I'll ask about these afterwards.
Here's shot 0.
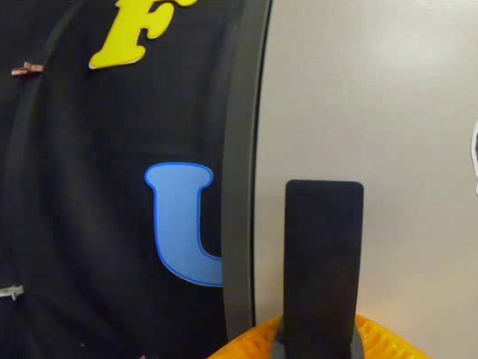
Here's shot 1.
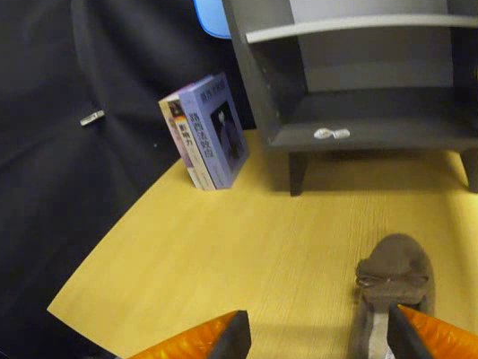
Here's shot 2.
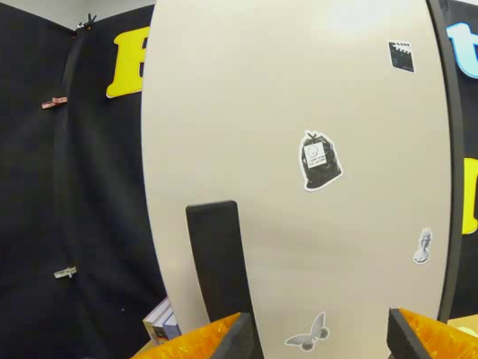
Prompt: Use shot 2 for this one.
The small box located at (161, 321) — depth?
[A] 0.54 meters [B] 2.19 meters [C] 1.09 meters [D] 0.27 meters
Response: A

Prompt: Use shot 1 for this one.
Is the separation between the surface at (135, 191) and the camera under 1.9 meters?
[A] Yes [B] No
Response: A

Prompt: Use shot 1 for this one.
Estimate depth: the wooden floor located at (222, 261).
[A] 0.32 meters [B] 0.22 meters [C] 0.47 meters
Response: C

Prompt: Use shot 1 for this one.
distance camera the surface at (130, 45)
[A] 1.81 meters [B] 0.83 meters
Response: B

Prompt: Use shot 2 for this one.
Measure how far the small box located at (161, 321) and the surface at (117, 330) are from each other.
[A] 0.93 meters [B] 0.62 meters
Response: B

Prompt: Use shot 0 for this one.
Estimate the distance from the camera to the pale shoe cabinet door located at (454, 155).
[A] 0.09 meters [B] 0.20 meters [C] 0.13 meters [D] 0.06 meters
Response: C

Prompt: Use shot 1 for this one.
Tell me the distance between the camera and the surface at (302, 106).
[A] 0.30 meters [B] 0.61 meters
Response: B

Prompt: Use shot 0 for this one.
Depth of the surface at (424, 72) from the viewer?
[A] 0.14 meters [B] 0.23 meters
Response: A

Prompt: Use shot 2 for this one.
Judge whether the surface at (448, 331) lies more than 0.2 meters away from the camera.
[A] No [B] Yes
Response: A

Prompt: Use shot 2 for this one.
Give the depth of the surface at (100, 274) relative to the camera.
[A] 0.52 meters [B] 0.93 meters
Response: B

